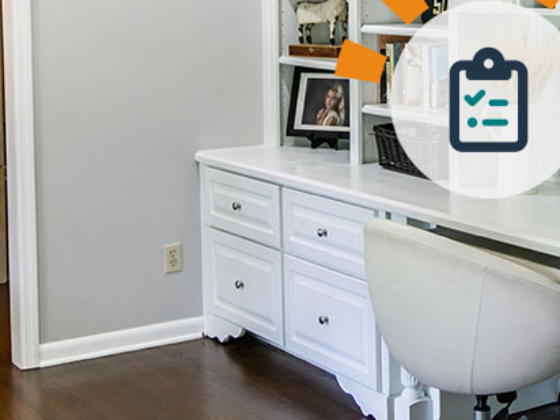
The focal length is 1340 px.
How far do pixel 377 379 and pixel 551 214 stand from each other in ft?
2.64

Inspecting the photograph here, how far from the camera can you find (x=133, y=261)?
516 centimetres

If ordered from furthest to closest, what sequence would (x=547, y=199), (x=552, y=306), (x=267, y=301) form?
(x=267, y=301), (x=547, y=199), (x=552, y=306)

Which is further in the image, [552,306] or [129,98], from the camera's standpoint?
[129,98]

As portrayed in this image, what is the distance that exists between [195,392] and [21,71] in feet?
4.19

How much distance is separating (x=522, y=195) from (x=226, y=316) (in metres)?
1.47

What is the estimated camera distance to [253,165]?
4.85 meters

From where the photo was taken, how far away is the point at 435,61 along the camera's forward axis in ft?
14.4

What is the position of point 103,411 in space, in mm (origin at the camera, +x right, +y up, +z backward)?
(-552, -642, -4418)

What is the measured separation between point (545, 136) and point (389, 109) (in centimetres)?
69

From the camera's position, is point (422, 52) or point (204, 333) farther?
point (204, 333)

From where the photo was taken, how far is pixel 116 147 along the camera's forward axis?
16.7 ft

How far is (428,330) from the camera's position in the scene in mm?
3322

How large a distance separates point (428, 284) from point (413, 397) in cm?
85

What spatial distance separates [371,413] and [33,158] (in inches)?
61.8

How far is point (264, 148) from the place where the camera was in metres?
5.27

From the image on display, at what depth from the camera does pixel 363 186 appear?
171 inches

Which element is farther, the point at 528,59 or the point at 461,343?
the point at 528,59

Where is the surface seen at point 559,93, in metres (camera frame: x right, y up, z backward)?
(0.86, 0.36, -4.09)

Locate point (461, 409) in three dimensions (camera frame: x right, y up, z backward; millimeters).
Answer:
(546, -606, -4032)

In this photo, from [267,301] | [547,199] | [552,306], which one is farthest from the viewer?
[267,301]

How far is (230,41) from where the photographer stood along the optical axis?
5240 millimetres

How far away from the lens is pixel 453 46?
14.0 ft
